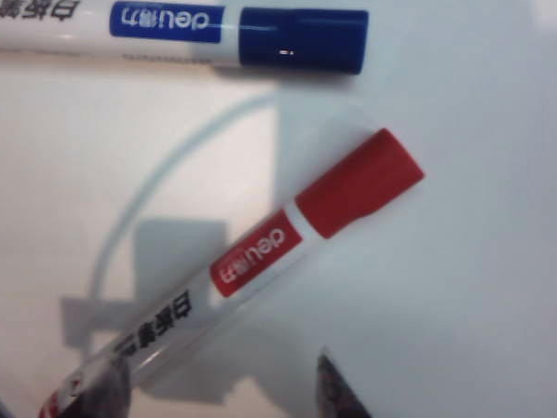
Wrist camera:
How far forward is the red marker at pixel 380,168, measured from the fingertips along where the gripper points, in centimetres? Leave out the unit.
3.4

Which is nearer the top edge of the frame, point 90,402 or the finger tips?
The finger tips

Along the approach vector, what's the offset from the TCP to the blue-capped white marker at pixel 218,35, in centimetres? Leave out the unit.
4.8

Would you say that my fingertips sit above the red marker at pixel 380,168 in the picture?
No

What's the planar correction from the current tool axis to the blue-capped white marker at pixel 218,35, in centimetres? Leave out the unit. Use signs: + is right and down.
-0.4, -6.0

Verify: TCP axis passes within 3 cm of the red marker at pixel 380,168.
No

